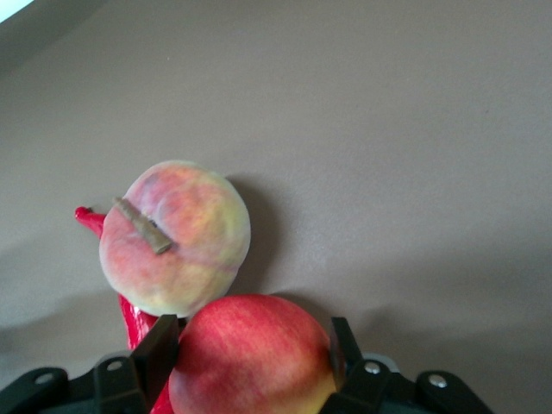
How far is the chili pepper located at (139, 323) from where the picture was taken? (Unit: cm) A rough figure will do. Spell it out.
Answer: Nineteen centimetres.
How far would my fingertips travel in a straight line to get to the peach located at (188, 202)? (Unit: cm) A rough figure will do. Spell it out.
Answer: Seven centimetres.
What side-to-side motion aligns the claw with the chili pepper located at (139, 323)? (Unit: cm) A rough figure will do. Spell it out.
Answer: Left seven centimetres.
